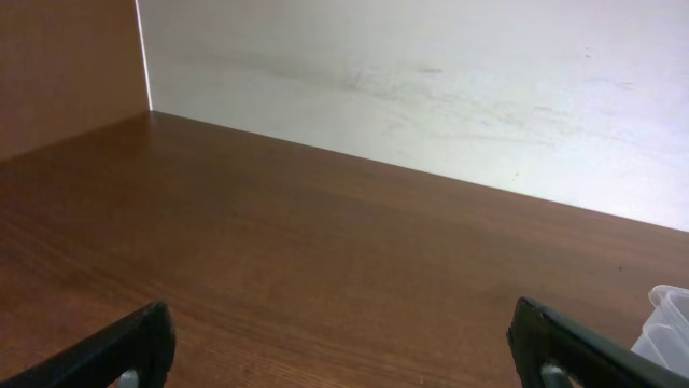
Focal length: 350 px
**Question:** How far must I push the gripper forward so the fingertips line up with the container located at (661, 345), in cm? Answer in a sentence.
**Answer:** Along the tool axis, the container located at (661, 345) sits beyond the tool tip by 9.9cm.

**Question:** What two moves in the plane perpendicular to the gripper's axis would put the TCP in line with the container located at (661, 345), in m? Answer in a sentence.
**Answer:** To center the container located at (661, 345) on the tool axis, the gripper moves 0.219m to the right and 0.127m down.

